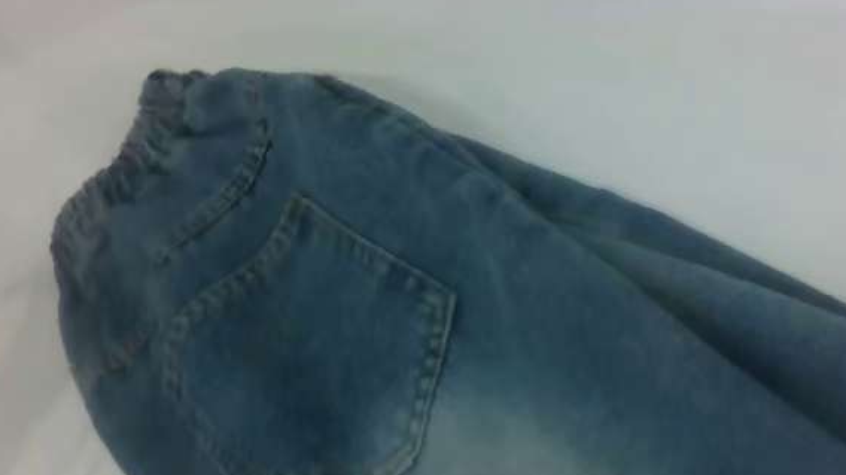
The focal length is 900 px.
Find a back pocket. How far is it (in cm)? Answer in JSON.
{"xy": [303, 361], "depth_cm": 34.0}
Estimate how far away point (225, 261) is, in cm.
37.3
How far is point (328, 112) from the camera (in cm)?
36.5
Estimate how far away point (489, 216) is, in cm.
31.8
